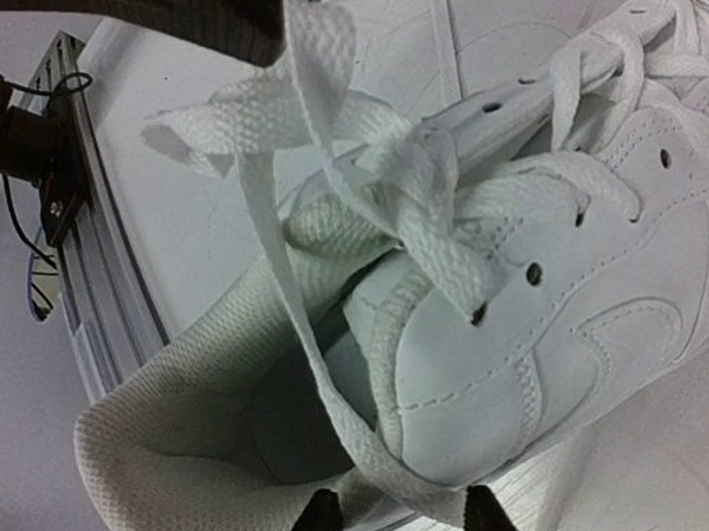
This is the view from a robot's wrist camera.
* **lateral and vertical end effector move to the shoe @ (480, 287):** right 0.9cm, then up 5.3cm
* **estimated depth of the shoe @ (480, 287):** 7.0cm
